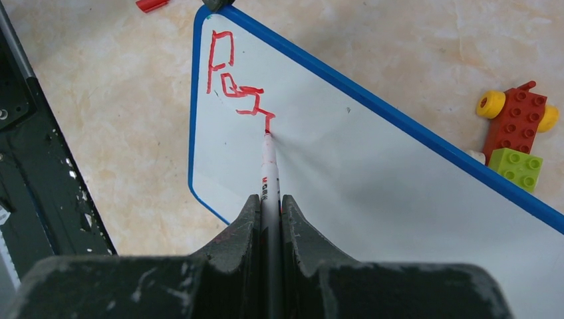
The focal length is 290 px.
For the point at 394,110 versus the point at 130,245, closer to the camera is the point at 394,110.
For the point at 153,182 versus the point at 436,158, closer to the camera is the point at 436,158.
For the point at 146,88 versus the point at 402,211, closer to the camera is the point at 402,211.
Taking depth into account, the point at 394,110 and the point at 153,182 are 30 cm apart.
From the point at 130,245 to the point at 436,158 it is 34 cm.
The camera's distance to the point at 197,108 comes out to 21 cm.
